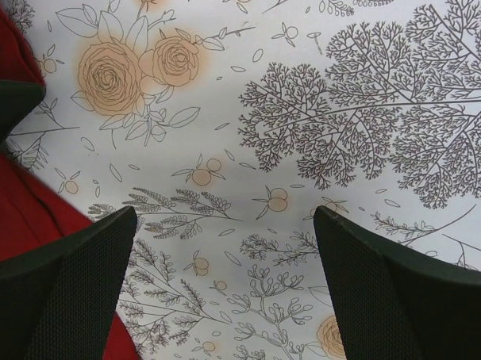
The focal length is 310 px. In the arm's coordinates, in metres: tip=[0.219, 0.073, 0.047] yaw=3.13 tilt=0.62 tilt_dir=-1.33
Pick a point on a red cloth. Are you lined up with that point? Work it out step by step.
Red cloth: pixel (19, 215)
Spot straight below the gripper: (236, 188)
Error right in the image ≈ -0.143 m
Error up in the image ≈ -0.023 m
Image right, in the arm's axes = (cos(yaw), sin(yaw)) = (cos(3.13), sin(3.13)) = (-1.000, 0.012)
Image up, in the arm's axes = (-sin(yaw), cos(yaw)) = (-0.012, -1.000)
Move = error right · image right + error up · image up = -0.143 · (-1.000, 0.012) + (-0.023) · (-0.012, -1.000) = (0.143, 0.021) m
New position = tip + move = (0.219, 0.073) + (0.143, 0.021) = (0.362, 0.094) m
Distance to move = √(0.143² + 0.021²) = 0.145 m
Lined up (within 0.02 m)? 0.145 ≥ 0.02, so no
